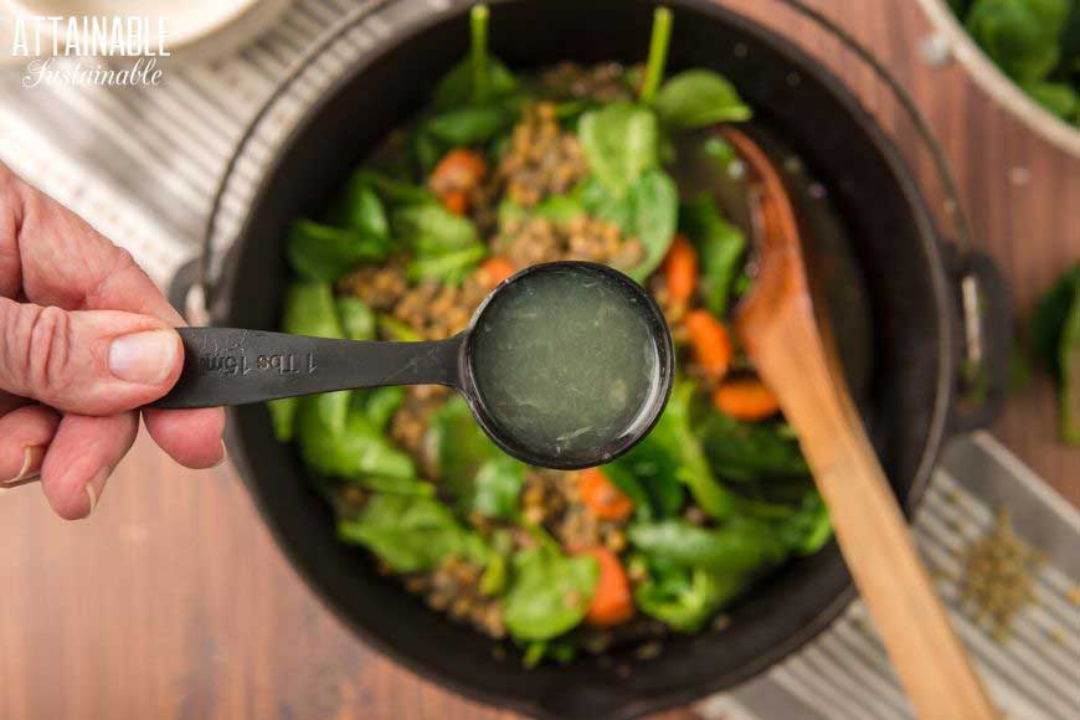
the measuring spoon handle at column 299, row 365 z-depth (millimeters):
342
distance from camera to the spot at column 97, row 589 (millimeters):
494
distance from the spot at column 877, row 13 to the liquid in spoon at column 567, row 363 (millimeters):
207
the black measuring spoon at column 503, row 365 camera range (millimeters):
355
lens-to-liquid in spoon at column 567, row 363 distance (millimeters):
356
